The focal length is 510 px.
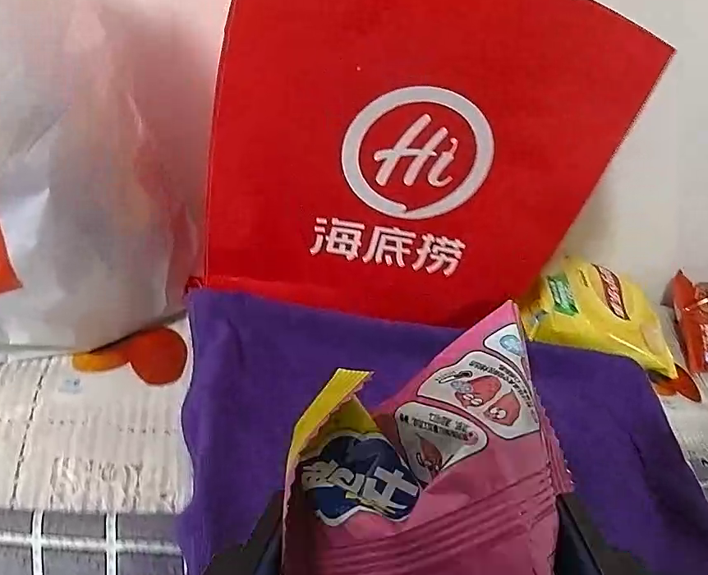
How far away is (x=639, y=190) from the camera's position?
44.5cm

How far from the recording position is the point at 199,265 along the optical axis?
1.170ft

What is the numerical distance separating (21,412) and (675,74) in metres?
0.571

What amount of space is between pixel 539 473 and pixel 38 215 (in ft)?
0.806

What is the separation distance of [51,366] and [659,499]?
0.437m

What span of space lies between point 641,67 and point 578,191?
0.296 ft

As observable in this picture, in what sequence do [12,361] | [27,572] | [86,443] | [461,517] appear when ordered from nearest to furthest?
1. [461,517]
2. [27,572]
3. [86,443]
4. [12,361]

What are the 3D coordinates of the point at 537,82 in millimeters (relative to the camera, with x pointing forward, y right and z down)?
(242, 92, -113)

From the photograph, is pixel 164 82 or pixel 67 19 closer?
pixel 67 19

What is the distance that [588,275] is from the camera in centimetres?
43.0

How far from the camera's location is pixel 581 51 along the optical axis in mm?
227

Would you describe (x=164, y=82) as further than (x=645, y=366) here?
No

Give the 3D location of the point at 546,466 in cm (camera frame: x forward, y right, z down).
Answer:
(9.1, 3.8, 3.5)

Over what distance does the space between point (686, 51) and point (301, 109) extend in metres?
0.352

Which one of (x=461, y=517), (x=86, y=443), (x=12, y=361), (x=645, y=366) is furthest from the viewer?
(x=645, y=366)

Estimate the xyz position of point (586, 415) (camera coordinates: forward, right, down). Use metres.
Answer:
(0.350, 0.178, 0.095)

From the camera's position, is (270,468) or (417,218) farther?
(417,218)

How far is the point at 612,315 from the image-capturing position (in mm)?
410

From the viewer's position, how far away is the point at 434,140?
26.8 cm

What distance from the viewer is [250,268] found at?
12.51 inches

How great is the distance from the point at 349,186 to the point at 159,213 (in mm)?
121

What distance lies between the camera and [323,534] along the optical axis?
9.2 centimetres

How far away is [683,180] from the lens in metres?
0.441
